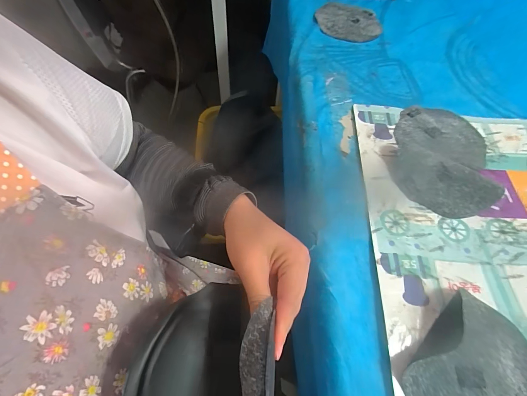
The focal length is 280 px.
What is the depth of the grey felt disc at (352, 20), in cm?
64.7
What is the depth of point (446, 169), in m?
0.428
